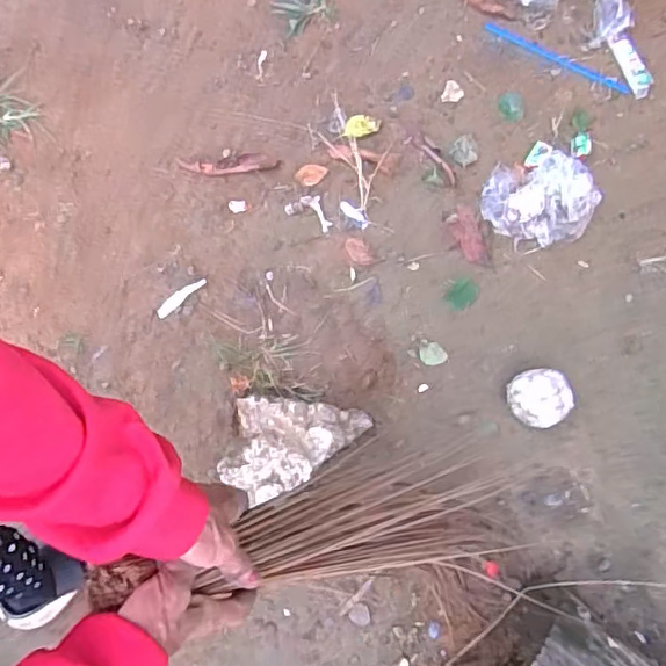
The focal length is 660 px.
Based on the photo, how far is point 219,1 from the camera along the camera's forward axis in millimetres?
1158

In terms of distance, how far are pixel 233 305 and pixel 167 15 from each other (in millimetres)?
549

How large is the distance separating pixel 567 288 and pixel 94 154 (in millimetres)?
797

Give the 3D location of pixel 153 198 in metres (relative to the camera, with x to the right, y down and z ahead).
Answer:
(-0.290, -0.217, 1.065)

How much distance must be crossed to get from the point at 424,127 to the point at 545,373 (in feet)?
1.489

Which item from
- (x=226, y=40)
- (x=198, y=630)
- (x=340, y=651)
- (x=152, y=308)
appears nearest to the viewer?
(x=198, y=630)

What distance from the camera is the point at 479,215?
103.7 centimetres

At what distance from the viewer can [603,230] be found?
40.57 inches

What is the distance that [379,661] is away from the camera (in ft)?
2.915

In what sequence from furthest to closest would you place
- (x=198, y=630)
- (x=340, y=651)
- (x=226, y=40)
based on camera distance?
(x=226, y=40), (x=340, y=651), (x=198, y=630)

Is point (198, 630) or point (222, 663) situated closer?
point (198, 630)

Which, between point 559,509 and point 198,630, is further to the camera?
point 559,509

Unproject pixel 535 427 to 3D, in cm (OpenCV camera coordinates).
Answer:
(28.7, 13.4, 93.3)

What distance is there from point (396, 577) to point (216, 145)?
28.51 inches

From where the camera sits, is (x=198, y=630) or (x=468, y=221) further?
(x=468, y=221)

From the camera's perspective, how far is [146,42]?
45.00 inches

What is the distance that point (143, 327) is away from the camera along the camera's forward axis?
39.89 inches

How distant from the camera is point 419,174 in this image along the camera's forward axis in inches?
41.72

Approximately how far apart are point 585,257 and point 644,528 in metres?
0.407

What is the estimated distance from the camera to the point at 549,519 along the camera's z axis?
3.052ft

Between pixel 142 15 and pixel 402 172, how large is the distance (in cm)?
54.5

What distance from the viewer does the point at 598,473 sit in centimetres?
94.4

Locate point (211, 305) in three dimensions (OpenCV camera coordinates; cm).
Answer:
(-18.7, -4.2, 101.7)
